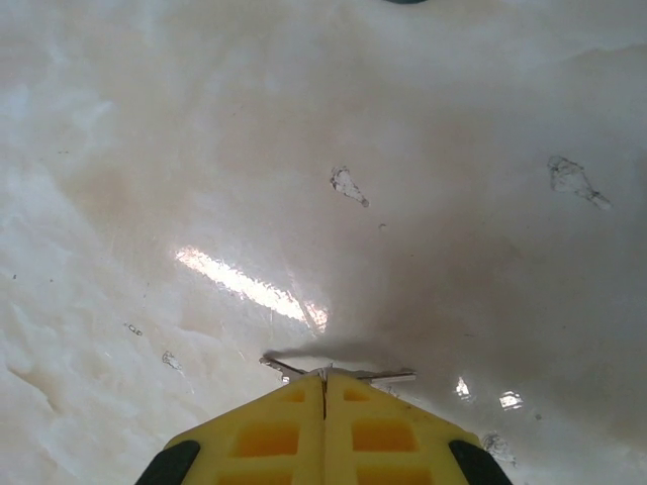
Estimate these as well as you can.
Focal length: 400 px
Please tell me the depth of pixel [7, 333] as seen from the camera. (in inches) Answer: ~5.7 in
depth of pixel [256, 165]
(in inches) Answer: ~4.3 in
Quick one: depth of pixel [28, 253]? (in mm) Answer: ~136 mm
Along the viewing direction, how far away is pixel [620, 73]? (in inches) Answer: ~3.3 in
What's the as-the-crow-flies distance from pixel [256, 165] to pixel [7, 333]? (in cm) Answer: ~11.9 cm
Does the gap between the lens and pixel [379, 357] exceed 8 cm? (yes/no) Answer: yes
